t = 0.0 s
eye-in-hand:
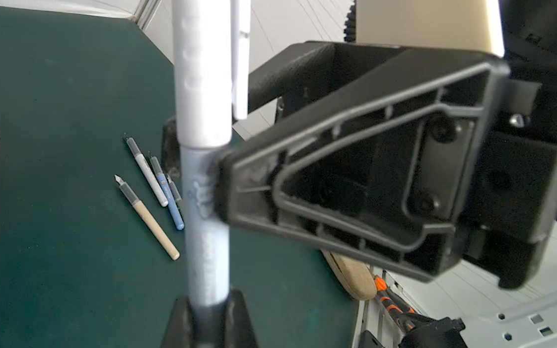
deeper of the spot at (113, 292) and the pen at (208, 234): spot at (113, 292)
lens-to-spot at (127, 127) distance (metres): 0.478
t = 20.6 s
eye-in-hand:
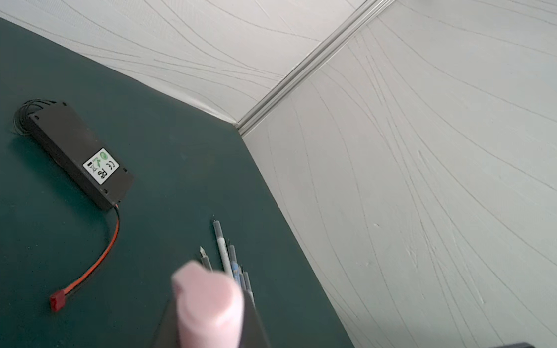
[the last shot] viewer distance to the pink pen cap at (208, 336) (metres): 0.069
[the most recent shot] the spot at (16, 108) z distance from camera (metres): 0.343
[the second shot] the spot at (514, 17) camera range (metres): 0.739
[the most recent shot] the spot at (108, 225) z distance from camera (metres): 0.377
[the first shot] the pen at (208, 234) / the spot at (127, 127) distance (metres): 0.460
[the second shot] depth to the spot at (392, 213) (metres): 0.786
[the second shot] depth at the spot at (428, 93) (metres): 0.786
